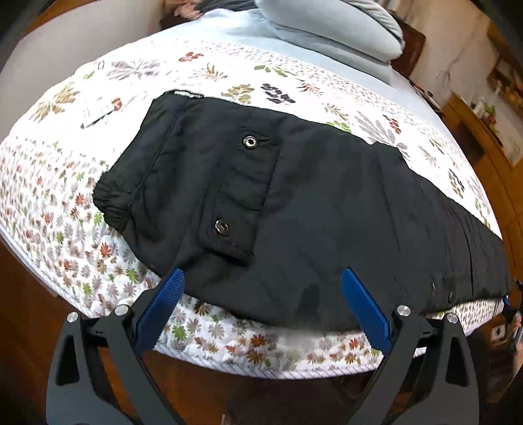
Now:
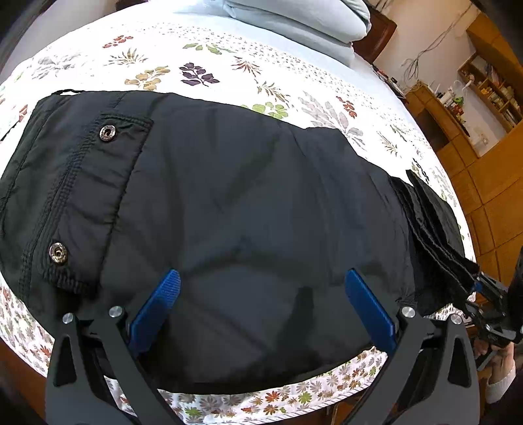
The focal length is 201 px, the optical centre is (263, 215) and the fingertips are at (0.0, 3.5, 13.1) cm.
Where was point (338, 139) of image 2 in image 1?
[395, 154]
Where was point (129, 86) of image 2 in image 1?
[226, 98]
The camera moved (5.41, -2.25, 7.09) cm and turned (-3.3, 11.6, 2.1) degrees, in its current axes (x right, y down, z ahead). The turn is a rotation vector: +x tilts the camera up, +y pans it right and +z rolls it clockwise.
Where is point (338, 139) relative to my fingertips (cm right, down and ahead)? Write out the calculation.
In image 1: (395, 154)
Lens distortion: too large to triangulate
Depth by eye: about 21.4 cm
Right of the camera: about 8.9 cm
Down from the camera: about -9.0 cm
From the fingertips = (right, down, depth) - fingertips = (8.9, -9.0, 21.4) - (0.0, 3.5, 13.1) = (8.9, -12.5, 8.3) cm
If I closed now, would that point be between the fingertips? no
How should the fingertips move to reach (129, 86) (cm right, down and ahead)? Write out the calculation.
In image 1: (226, 98)
Lens distortion: too large to triangulate
Depth by eye: about 17.4 cm
Right of the camera: about -17.1 cm
Down from the camera: about -16.5 cm
From the fingertips = (right, down, depth) - fingertips = (-17.1, -16.5, 17.4) - (0.0, 3.5, 13.1) = (-17.1, -20.0, 4.3) cm
If I closed now, would that point be between the fingertips? no
